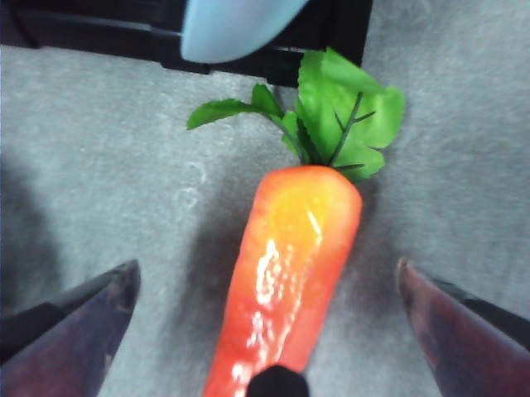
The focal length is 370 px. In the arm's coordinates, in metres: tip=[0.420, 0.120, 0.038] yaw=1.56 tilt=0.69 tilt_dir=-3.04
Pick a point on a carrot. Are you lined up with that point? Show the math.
Carrot: at (290, 265)
Going straight down, the gripper lands at: (271, 269)
Error right in the image ≈ 0.007 m
Error up in the image ≈ -0.001 m
Image right, in the arm's axes = (cos(yaw), sin(yaw)) = (cos(1.56), sin(1.56)) = (0.011, 1.000)
Image up, in the arm's axes = (-sin(yaw), cos(yaw)) = (-1.000, 0.011)
Move = error right · image right + error up · image up = 0.007 · (0.011, 1.000) + (-0.001) · (-1.000, 0.011) = (0.001, 0.007) m
New position = tip + move = (0.420, 0.120) + (0.001, 0.007) = (0.421, 0.127) m
Distance to move = √(0.001² + 0.007²) = 0.007 m
Lined up (within 0.02 m)? 0.007 < 0.02, so yes
